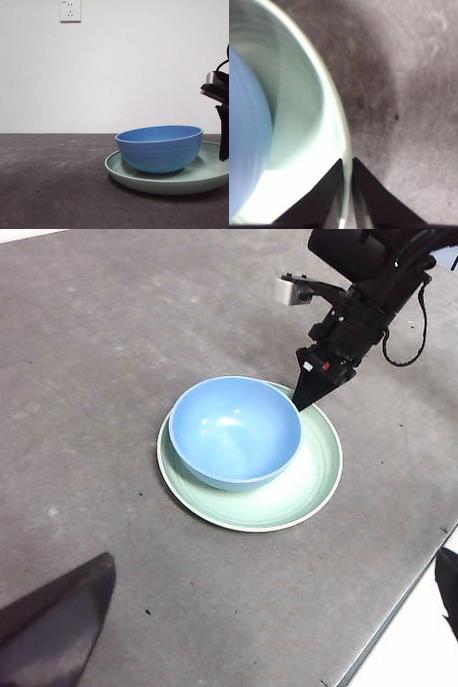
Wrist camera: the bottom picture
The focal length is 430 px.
**Question:** Depth to the bowl located at (235,428), please.
**Answer:** 511 millimeters

**Question:** What side-to-side motion aligns the claw with the plate located at (299,487)?
**Answer:** right: 23 millimeters

**Question:** Where does the bowl located at (235,428) sit laterally compared with the fingertips?
**Answer:** left: 50 millimeters

**Question:** In the approach direction, what's the distance between the fingertips and the plate located at (299,487)?
**Answer:** 336 millimeters

